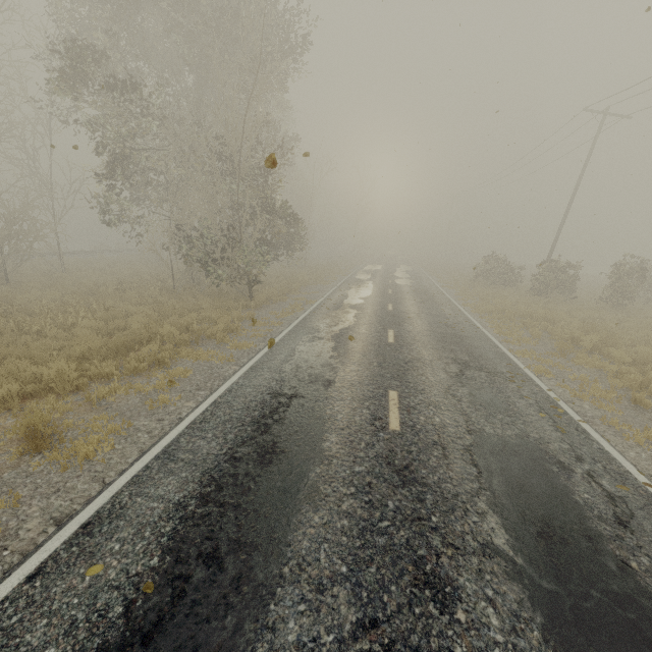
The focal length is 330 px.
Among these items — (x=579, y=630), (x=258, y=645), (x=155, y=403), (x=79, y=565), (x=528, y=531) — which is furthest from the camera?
(x=155, y=403)

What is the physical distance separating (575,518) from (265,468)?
13.0 feet

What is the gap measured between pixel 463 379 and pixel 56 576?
7.62 meters

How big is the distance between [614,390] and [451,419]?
5.14 meters

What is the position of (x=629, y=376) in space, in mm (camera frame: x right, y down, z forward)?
(8142, 1355, 8758)

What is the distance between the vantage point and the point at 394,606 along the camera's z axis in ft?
9.50

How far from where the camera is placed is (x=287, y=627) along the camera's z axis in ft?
8.93

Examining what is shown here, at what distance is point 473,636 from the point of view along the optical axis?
271 centimetres

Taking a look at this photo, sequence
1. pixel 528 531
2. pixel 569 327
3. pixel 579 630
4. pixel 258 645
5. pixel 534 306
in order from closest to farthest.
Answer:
pixel 258 645 < pixel 579 630 < pixel 528 531 < pixel 569 327 < pixel 534 306

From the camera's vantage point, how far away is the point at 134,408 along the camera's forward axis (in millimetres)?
6457

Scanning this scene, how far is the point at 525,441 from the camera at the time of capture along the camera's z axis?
5.51 m

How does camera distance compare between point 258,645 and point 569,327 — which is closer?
point 258,645

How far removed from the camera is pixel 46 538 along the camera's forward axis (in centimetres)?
363

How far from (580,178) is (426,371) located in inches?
896

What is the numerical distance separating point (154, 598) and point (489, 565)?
127 inches

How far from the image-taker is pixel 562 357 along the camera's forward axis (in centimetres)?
1050

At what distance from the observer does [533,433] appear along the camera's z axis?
19.0 ft

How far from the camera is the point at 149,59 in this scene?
1484 centimetres

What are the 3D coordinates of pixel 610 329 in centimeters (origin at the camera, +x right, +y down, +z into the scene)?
(1135, 14, 1299)

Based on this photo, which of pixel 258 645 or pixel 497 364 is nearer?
pixel 258 645

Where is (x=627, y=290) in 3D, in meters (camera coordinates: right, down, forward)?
(16.33, -1.91, 17.69)

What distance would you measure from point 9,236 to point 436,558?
23.7m
